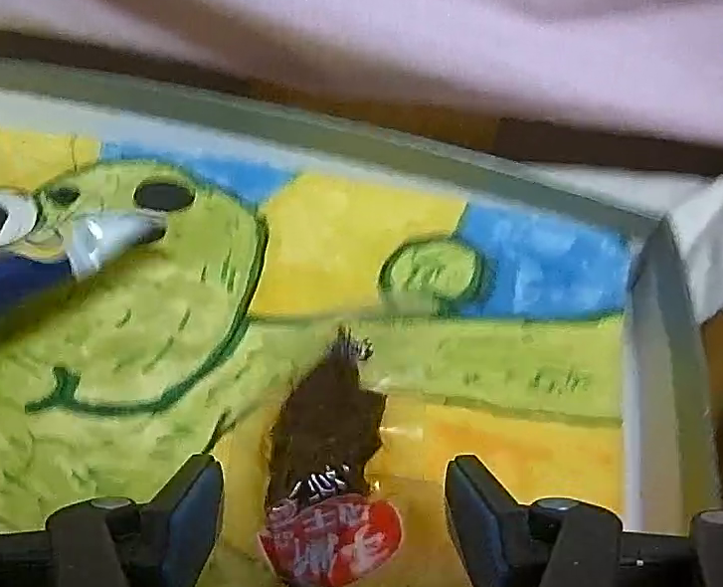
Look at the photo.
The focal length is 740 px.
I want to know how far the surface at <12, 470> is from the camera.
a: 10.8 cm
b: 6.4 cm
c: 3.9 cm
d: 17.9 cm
d: 17.9 cm
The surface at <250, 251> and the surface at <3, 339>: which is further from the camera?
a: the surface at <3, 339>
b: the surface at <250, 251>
b: the surface at <250, 251>
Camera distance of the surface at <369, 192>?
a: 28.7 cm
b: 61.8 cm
a: 28.7 cm
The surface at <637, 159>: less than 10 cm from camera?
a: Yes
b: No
b: No
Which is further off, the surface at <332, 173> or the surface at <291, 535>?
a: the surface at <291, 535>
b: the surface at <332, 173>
b: the surface at <332, 173>
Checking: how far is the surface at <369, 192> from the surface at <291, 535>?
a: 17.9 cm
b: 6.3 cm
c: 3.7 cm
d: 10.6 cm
a: 17.9 cm
